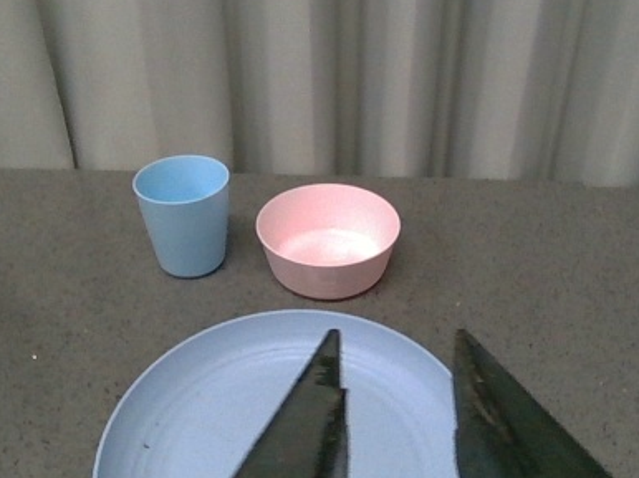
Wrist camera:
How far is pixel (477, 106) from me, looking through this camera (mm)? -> 670 millimeters
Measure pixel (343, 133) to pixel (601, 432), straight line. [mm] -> 400 millimeters
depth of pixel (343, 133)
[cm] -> 70.7 centimeters
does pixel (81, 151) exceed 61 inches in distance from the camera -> no
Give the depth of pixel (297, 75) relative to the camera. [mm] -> 651 millimeters
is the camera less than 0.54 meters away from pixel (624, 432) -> yes
